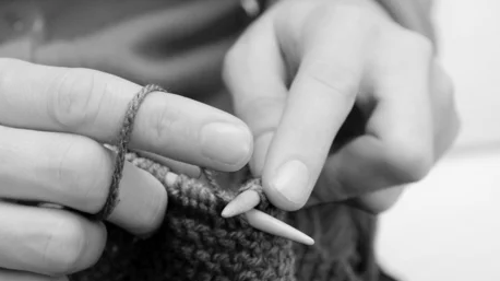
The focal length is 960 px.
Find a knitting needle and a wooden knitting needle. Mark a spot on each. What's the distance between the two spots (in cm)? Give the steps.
Knitting needle: at (264, 222), depth: about 26.1 cm
Wooden knitting needle: at (241, 203), depth: about 25.9 cm
Gap across the image: about 0.8 cm
Depth gap = 26.1 - 25.9 = 0.2 cm
Straight-line distance = sqrt(gap across the image^2 + depth gap^2) = sqrt(0.8^2 + 0.2^2) = 0.8 cm
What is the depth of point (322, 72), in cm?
29.7
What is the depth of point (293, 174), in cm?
26.7
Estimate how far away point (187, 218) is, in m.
0.278
